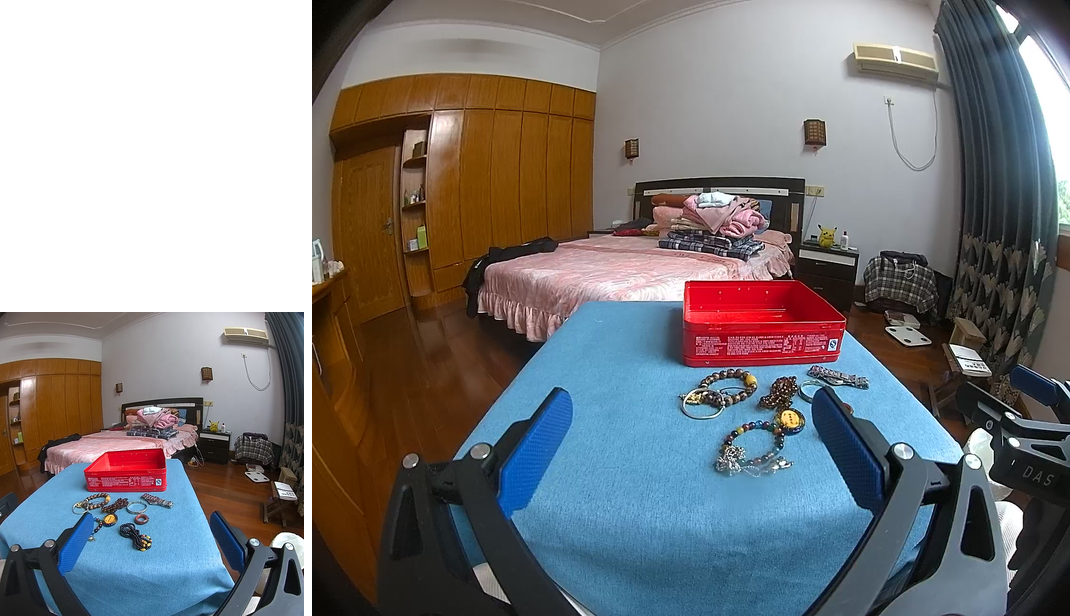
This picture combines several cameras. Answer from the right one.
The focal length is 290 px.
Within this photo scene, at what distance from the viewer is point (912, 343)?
4.800ft

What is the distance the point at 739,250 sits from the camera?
5.117ft

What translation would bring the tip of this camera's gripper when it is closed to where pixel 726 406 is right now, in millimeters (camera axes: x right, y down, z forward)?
(38, 74, 190)

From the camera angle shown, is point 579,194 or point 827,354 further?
point 579,194

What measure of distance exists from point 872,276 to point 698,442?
221.8 centimetres

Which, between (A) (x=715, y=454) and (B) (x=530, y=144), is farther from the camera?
(B) (x=530, y=144)

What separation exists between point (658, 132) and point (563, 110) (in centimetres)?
136.5

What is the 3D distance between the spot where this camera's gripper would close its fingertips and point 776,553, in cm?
15.2

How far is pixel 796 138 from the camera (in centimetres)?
215.2

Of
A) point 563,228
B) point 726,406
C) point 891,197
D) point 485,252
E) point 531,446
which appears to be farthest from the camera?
point 563,228

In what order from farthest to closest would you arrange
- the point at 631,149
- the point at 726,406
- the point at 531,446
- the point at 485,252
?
the point at 631,149 > the point at 485,252 > the point at 726,406 > the point at 531,446

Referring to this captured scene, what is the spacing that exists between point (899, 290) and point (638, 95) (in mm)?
3475

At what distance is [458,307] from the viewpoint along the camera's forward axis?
88.23 inches

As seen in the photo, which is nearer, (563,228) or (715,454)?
(715,454)

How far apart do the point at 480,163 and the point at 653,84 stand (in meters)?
2.15

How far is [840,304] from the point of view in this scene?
2036 mm

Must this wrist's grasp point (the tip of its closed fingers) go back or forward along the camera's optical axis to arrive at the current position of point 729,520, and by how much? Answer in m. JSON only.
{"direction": "forward", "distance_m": 0.050}

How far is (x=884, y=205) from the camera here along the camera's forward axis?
6.403 feet

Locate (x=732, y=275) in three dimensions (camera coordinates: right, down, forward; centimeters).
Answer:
(19.3, -17.7, 143.7)

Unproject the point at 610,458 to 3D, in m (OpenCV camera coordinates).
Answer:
(-0.078, 0.138, 0.241)

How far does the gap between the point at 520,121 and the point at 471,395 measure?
2994mm

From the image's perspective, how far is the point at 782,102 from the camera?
6.853 feet

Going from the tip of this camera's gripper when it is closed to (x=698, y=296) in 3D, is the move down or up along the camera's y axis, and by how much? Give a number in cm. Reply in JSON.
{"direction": "up", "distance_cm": 6.4}

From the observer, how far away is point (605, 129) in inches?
125.79

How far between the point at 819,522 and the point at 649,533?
0.13m

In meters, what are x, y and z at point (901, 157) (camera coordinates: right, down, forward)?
(1.742, -1.287, 1.721)

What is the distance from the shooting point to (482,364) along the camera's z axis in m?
1.38
